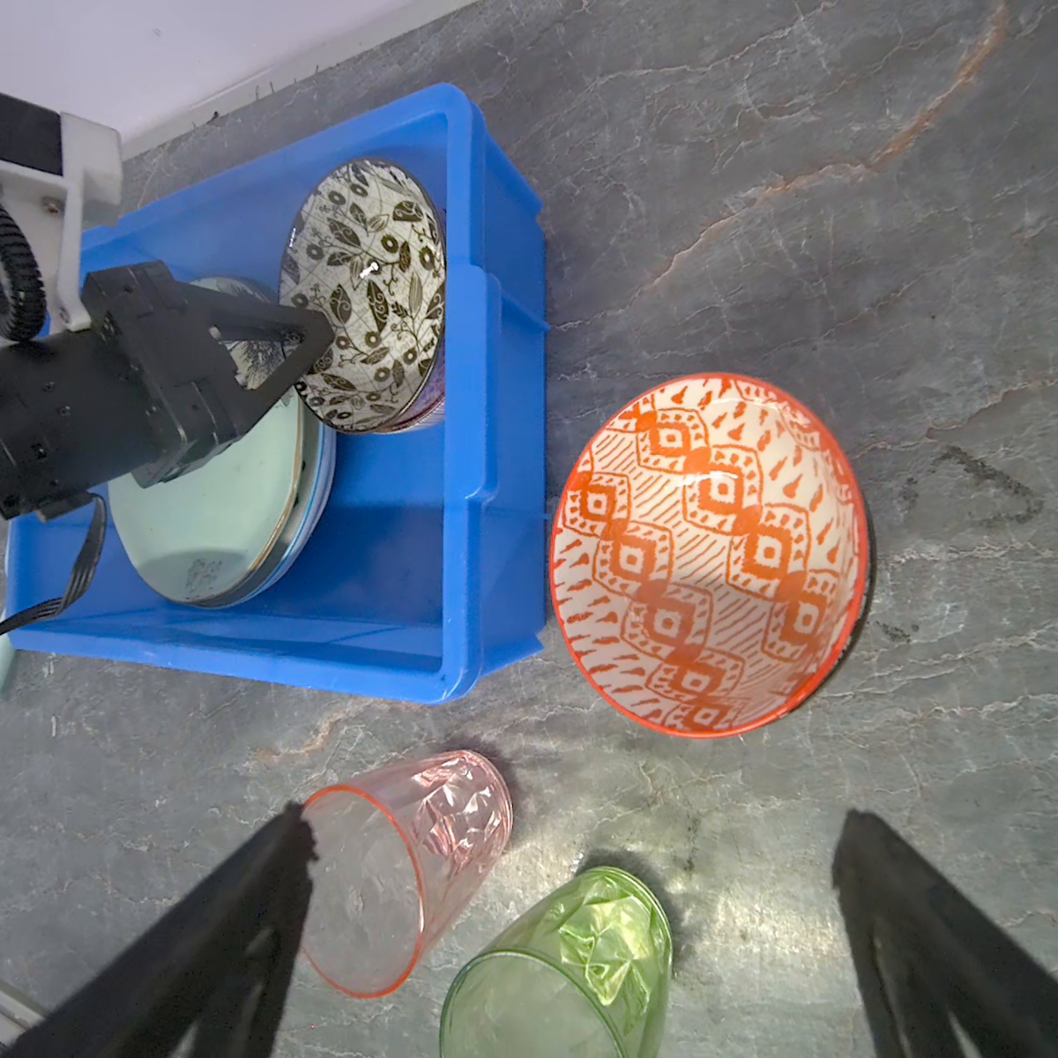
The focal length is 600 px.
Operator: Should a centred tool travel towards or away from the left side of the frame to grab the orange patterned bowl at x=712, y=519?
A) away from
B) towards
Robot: A
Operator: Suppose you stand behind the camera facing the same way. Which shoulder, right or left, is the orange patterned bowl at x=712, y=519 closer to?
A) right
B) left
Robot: A
